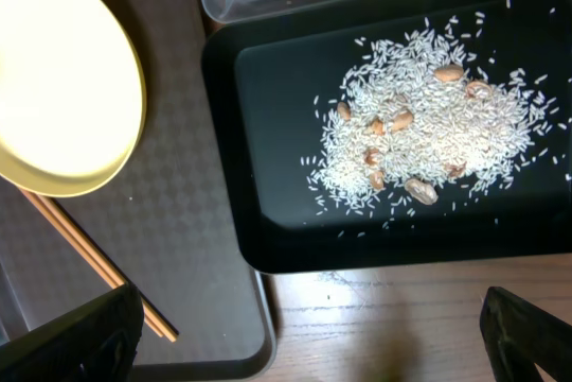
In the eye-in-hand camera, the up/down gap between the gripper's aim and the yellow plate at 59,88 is 2.7 cm up.
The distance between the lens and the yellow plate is 29.9 cm.
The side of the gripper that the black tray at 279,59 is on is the left.
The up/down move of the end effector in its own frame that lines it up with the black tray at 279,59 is 5.2 cm up.
